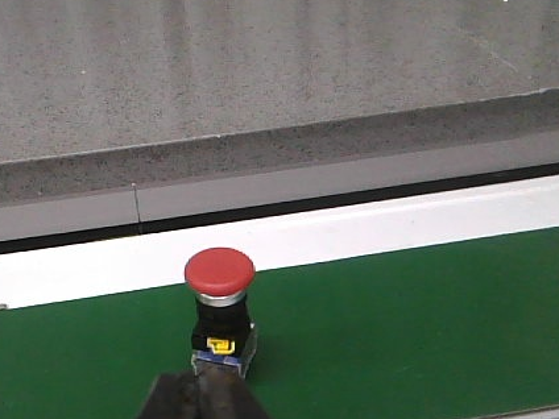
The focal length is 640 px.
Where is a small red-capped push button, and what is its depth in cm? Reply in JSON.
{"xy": [216, 270], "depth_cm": 33.7}
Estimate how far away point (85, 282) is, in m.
0.57
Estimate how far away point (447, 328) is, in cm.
39.9
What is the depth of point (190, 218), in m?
0.63
